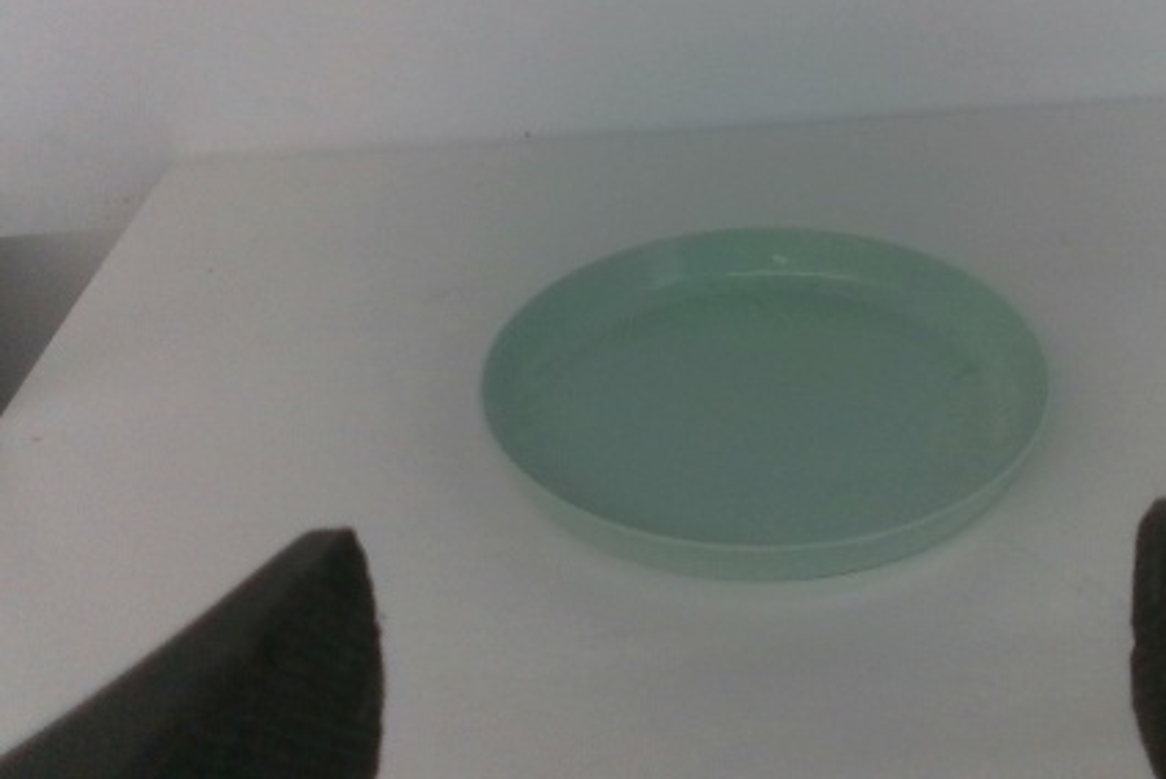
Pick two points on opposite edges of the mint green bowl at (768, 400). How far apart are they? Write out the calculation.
Physical size: about 18.0 cm
Opposite edges: (485, 404), (1043, 404)
Apparent size = 1043 - 485 = 558 px
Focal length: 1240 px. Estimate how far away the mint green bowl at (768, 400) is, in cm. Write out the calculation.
Depth = focal length * physical size / apparent size = 1240 * 18.0 / 558 = 40.0 cm
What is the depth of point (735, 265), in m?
0.485
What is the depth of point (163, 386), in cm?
44.6
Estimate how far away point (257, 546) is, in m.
0.369
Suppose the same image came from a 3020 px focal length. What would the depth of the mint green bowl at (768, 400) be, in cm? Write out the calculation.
Depth = focal length * physical size / apparent size = 3020 * 18.0 / 558 = 97.4 cm
